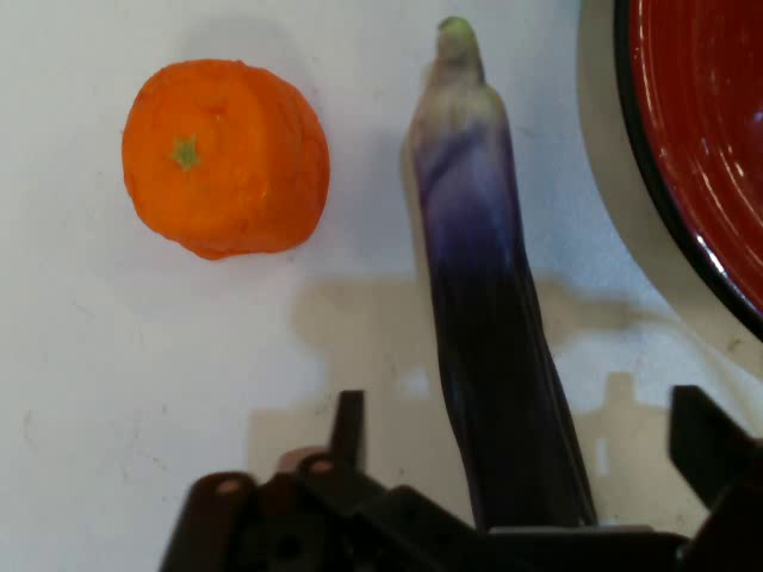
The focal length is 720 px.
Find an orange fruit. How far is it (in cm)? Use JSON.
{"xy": [228, 155], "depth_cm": 21.0}
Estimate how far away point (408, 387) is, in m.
0.253
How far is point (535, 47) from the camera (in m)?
0.245
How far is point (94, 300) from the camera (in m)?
0.277
